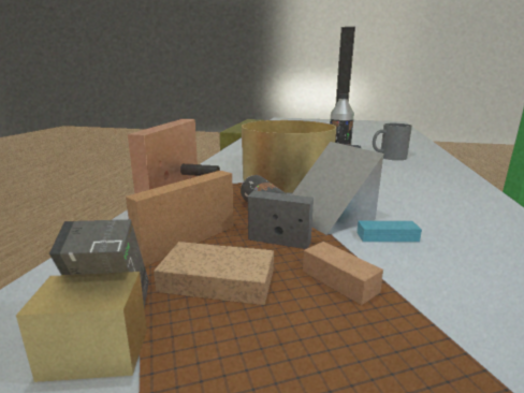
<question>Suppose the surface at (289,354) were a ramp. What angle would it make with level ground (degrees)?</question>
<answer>0 deg</answer>
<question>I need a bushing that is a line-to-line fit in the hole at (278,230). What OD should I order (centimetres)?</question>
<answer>1.3 cm</answer>
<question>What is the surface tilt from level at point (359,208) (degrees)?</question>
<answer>90 deg</answer>
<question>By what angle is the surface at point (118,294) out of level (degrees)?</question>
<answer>0 deg</answer>
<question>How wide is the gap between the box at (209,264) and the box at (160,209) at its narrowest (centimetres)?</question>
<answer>2.0 cm</answer>
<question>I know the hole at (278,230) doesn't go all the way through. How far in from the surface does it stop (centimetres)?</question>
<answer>2.0 cm</answer>
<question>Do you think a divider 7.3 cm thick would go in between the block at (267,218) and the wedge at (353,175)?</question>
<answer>No</answer>
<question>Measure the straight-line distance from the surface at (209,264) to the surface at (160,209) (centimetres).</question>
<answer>9.9 cm</answer>
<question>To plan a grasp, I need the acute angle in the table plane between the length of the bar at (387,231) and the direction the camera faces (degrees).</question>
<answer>89 deg</answer>
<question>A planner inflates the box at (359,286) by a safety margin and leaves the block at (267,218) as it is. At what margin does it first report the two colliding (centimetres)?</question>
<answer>3.5 cm</answer>
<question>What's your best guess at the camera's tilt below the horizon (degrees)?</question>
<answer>20 deg</answer>
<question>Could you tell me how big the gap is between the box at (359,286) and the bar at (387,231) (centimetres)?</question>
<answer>9.0 cm</answer>
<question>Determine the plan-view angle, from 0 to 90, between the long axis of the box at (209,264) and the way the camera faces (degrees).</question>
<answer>81 deg</answer>
